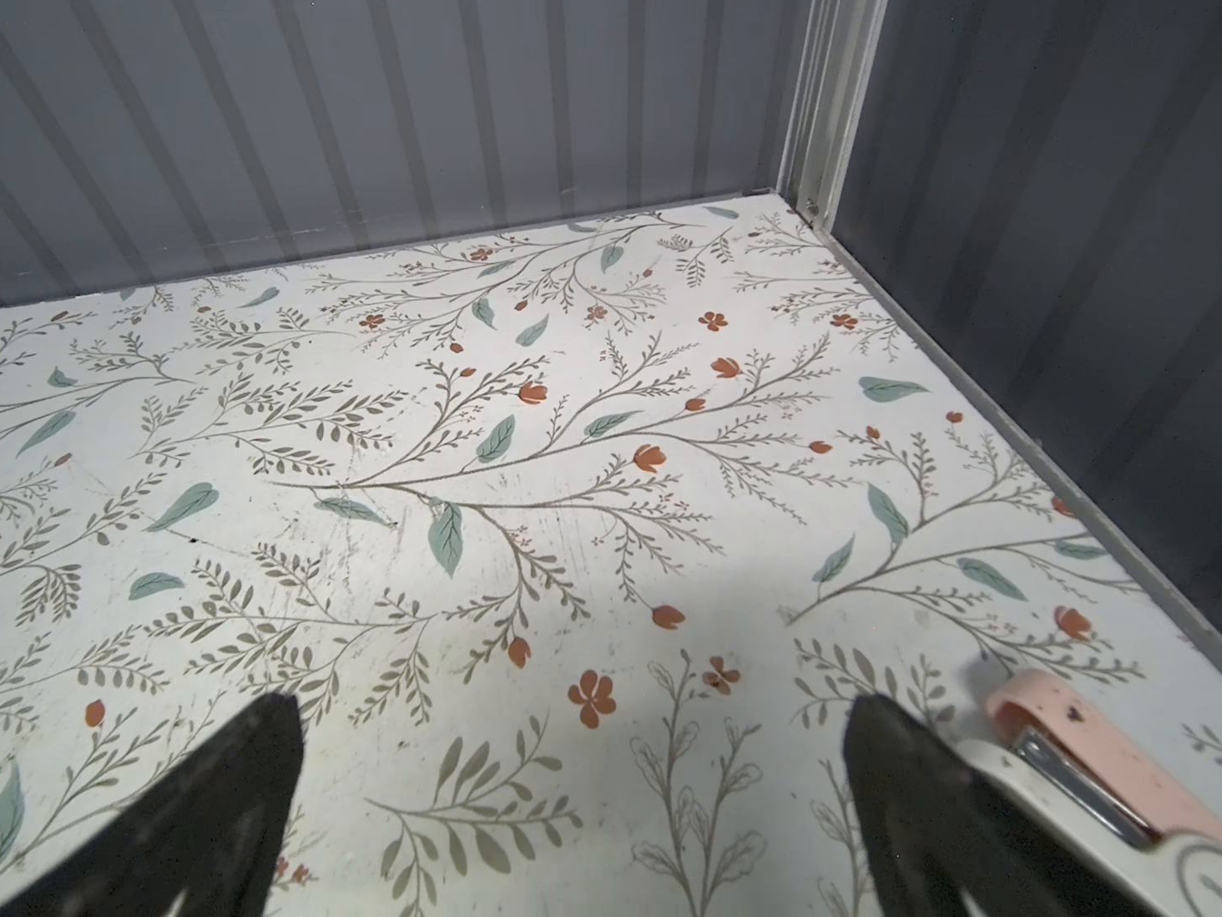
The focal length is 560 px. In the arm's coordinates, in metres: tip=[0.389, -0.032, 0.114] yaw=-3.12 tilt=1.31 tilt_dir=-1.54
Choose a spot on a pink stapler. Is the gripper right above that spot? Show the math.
Pink stapler: at (1086, 773)
Spot straight below the gripper: (589, 874)
Error right in the image ≈ 0.136 m
Error up in the image ≈ 0.013 m
Image right, in the arm's axes = (cos(yaw), sin(yaw)) = (cos(-3.12), sin(-3.12)) = (-1.000, -0.022)
Image up, in the arm's axes = (-sin(yaw), cos(yaw)) = (0.022, -1.000)
Move = error right * image right + error up * image up = 0.136 * (-1.000, -0.022) + 0.013 * (0.022, -1.000) = (-0.136, -0.016) m
Target = tip + move = (0.389, -0.032) + (-0.136, -0.016) = (0.253, -0.048) m
Distance to move = sqrt((-0.136)^2 + (-0.016)^2) = 0.137 m
Lined up (within 0.02 m)? 0.137 >= 0.02, so no
